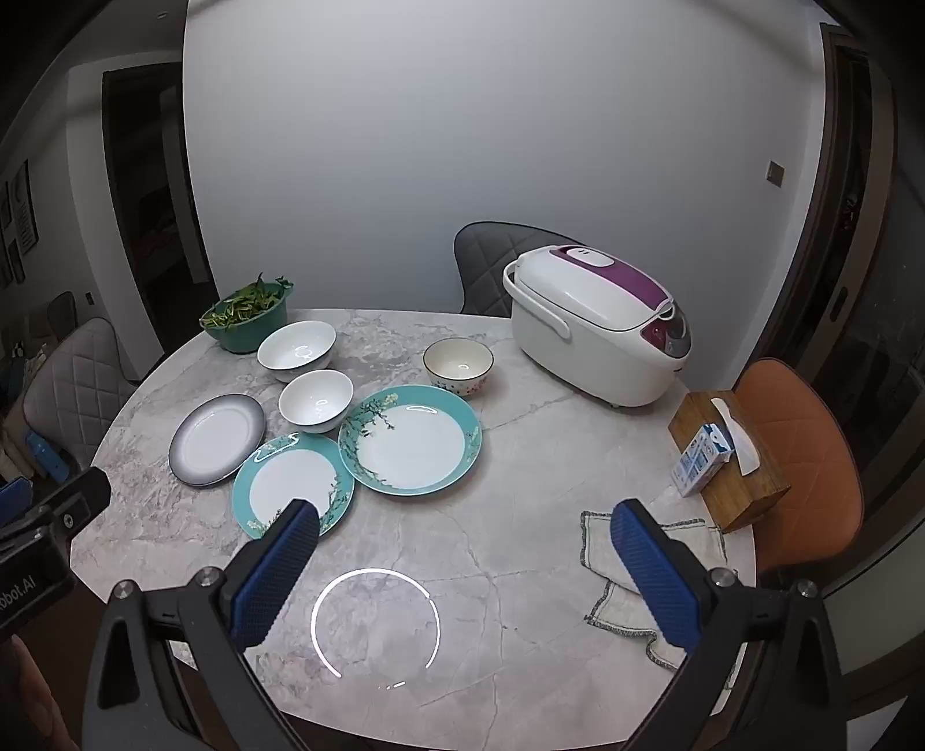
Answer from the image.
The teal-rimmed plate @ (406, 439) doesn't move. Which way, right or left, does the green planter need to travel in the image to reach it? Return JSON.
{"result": "right"}
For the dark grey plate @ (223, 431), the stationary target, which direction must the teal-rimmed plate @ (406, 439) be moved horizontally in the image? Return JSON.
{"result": "left"}
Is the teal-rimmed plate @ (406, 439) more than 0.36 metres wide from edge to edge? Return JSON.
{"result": false}
